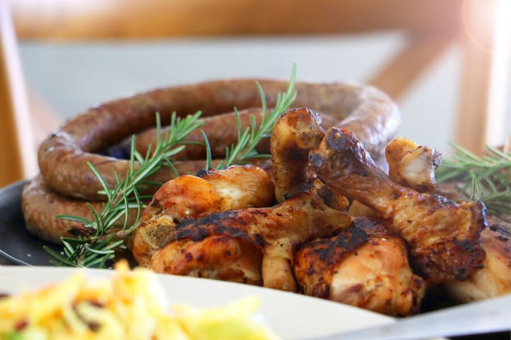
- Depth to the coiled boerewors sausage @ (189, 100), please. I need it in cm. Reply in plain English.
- Its depth is about 59.4 centimeters.
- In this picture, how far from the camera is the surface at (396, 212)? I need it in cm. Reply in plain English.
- 36.9 centimeters from the camera.
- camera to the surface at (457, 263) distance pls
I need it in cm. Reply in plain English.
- Depth: 35.6 centimeters.
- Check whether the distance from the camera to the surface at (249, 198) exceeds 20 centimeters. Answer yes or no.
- Yes
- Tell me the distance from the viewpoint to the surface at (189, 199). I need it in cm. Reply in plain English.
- Looks like 38.5 centimeters.
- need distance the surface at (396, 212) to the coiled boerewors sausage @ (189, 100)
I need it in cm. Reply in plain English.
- My estimate is 25.2 centimeters.
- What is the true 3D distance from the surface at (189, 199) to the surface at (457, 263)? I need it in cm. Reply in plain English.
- Roughly 10.9 centimeters in a straight line.
